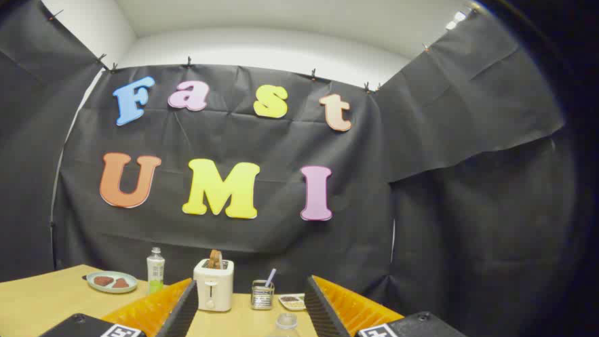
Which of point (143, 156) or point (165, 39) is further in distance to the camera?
point (165, 39)

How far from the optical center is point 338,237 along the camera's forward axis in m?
0.97

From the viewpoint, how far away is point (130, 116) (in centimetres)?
88.1

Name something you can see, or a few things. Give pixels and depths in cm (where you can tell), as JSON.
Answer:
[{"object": "toaster", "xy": [213, 285], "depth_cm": 51.9}, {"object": "small tin", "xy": [261, 294], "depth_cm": 59.7}, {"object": "tabletop", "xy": [17, 306]}]

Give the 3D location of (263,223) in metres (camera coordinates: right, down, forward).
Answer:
(-0.150, 0.269, 0.901)

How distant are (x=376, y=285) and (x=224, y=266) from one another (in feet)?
2.54

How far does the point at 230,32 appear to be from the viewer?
1328 millimetres

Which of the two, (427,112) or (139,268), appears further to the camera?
(427,112)

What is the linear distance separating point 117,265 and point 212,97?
108.4 centimetres

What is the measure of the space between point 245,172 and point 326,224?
1.516 ft

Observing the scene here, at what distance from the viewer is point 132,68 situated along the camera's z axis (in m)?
0.98

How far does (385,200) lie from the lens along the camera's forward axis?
1.06 meters

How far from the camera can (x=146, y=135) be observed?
2.873 ft

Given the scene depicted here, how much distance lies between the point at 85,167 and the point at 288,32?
1795 mm

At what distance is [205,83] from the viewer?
107.0 centimetres

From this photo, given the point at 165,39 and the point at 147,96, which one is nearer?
the point at 147,96

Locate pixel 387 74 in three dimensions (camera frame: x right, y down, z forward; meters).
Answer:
(0.738, -0.864, 1.490)

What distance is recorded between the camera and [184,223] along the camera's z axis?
80.4 cm
